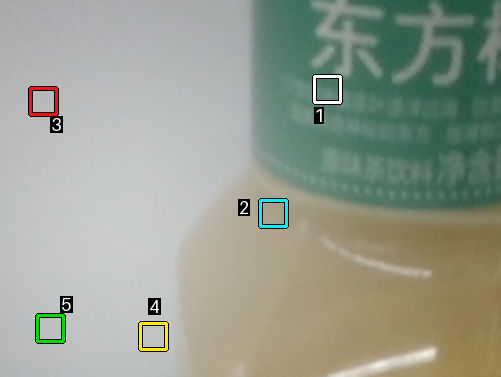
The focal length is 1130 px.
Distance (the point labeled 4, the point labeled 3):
8cm
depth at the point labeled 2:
32cm
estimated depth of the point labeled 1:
31cm
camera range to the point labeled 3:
29cm
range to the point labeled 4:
33cm
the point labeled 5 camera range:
32cm
